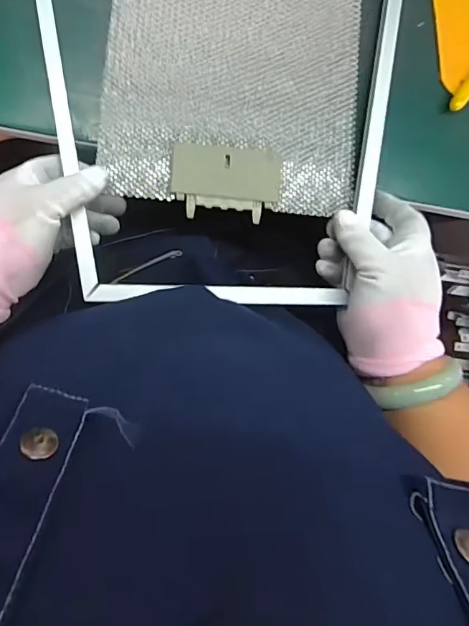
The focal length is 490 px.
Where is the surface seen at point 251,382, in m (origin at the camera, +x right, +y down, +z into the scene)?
(0.006, 0.035, 0.300)

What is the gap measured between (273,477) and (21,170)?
25.5 cm

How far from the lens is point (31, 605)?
159 millimetres

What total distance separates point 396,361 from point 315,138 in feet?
0.571

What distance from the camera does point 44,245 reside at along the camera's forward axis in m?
0.309

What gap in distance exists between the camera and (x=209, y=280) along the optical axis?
14.87 inches

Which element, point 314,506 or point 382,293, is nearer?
point 314,506

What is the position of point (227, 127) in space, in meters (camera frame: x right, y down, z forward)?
(-0.007, -0.150, 0.365)

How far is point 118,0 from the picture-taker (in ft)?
1.072

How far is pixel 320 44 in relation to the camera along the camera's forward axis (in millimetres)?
374

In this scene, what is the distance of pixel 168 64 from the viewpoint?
13.65 inches

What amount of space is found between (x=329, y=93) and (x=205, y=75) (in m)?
0.101

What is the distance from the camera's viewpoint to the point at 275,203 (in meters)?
0.378

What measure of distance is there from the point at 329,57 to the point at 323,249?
0.156m

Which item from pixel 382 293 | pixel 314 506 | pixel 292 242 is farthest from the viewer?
pixel 292 242

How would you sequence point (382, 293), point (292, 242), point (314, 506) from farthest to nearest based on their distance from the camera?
1. point (292, 242)
2. point (382, 293)
3. point (314, 506)

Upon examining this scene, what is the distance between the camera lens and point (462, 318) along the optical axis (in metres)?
0.644

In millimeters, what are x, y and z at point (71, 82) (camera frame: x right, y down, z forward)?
(-127, -180, 334)

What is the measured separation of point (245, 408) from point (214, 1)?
30.9 centimetres

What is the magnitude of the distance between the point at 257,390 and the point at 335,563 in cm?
9.0

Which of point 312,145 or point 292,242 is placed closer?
point 312,145

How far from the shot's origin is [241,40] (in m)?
0.360

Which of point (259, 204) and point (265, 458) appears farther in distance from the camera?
point (259, 204)
